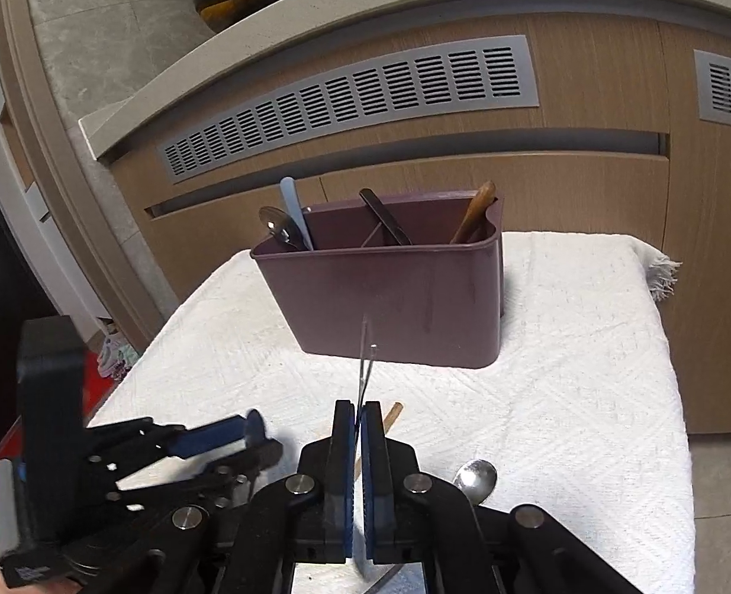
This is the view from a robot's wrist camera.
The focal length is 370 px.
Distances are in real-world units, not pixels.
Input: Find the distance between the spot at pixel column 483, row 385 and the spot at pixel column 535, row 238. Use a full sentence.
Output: The actual distance between the spot at pixel column 483, row 385 and the spot at pixel column 535, row 238 is close to 220 mm.
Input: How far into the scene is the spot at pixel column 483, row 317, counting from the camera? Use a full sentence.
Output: The image puts the spot at pixel column 483, row 317 at a depth of 232 mm.
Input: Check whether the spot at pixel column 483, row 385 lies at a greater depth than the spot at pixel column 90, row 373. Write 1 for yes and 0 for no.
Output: 0
